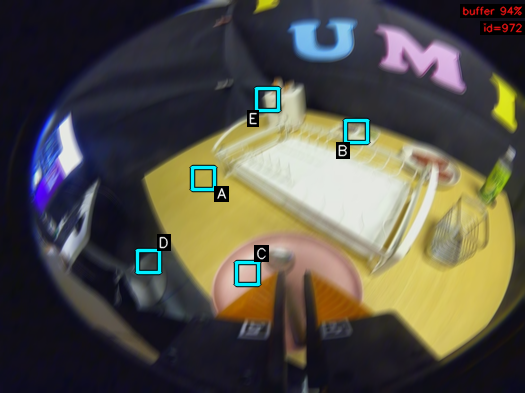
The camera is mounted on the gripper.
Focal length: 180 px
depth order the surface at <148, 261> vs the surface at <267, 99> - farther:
the surface at <148, 261>
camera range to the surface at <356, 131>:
49.9 cm
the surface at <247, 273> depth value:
21.8 cm
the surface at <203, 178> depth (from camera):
46.6 cm
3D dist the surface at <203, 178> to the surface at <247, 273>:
33.3 cm
